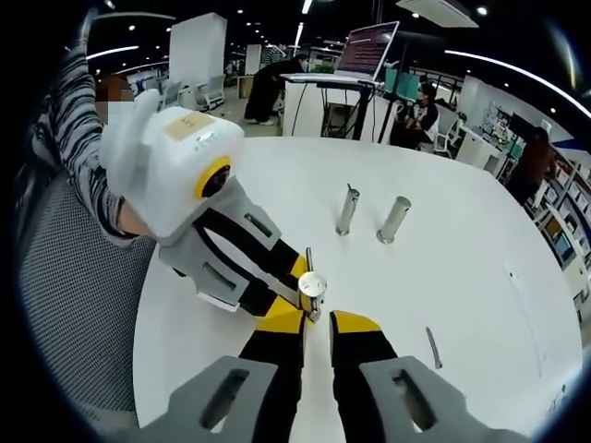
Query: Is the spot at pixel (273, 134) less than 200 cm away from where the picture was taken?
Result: No.
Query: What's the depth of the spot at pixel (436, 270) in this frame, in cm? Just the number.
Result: 21.7
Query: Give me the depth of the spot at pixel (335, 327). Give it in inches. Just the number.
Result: 3.8
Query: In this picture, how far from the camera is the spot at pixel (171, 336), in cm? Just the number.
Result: 13.2
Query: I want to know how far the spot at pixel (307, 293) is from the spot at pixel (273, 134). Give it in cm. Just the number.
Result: 270.8
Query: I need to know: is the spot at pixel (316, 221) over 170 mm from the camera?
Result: Yes.
